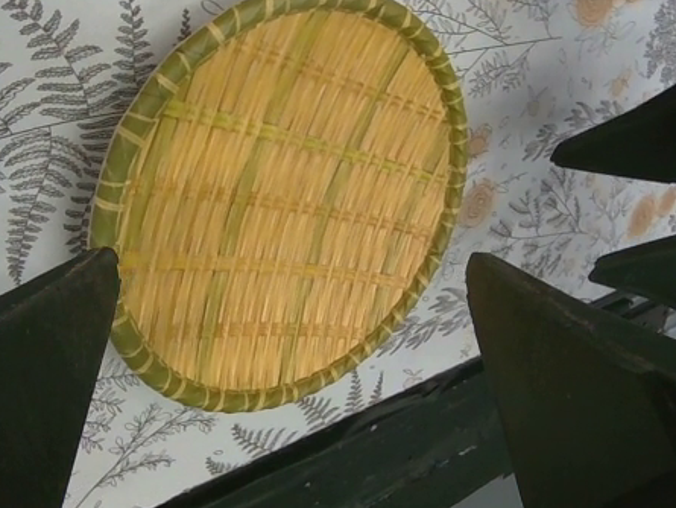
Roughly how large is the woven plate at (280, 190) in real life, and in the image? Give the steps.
Physical size ≈ 16.9 cm
Opposite edges: (158, 388), (397, 4)
Apparent size = √((397 - 158)² + (388 - 4)²) = 452 px
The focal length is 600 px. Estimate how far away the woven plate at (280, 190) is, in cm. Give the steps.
Distance = focal length × physical size / apparent size = 600 × 16.9 / 452 = 22.4 cm
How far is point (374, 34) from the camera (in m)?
0.231
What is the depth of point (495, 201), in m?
0.348
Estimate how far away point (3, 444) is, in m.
0.093
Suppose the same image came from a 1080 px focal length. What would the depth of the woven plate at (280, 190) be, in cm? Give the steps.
Distance = focal length × physical size / apparent size = 1080 × 16.9 / 452 = 40.4 cm
